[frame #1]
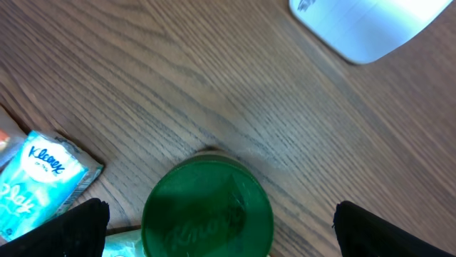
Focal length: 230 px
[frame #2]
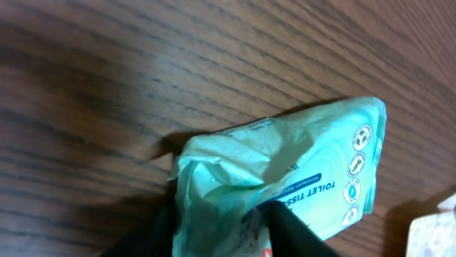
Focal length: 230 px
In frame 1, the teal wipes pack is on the left.
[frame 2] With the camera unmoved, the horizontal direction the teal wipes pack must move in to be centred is left.
